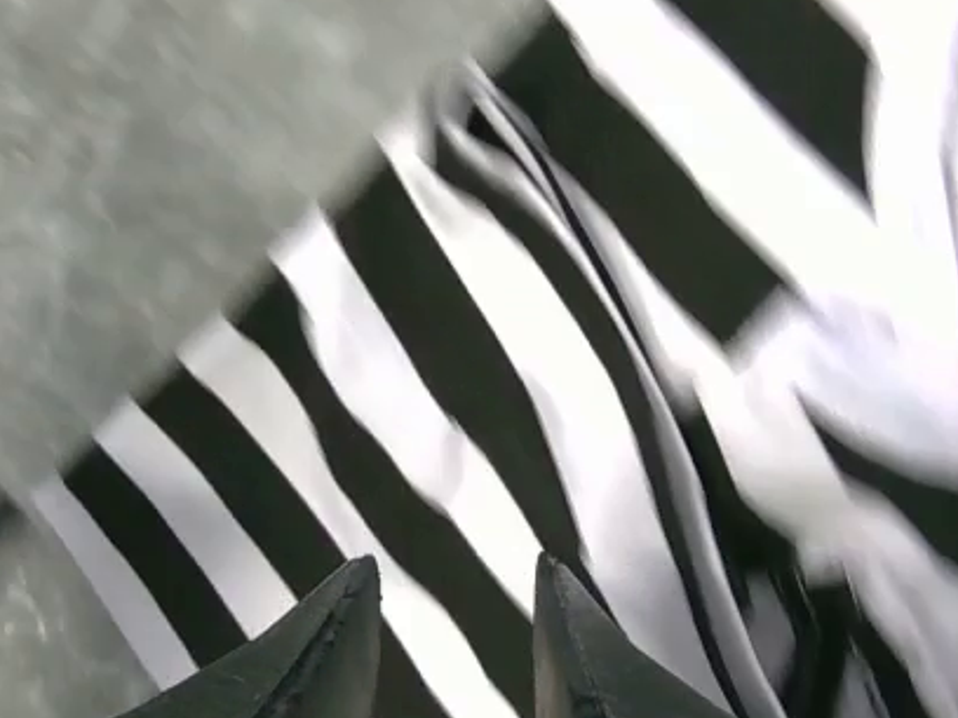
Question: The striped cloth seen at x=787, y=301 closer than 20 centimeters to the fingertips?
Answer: Yes

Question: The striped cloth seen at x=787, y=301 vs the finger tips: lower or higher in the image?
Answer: Higher

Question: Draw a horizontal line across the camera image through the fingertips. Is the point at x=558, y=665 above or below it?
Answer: Below

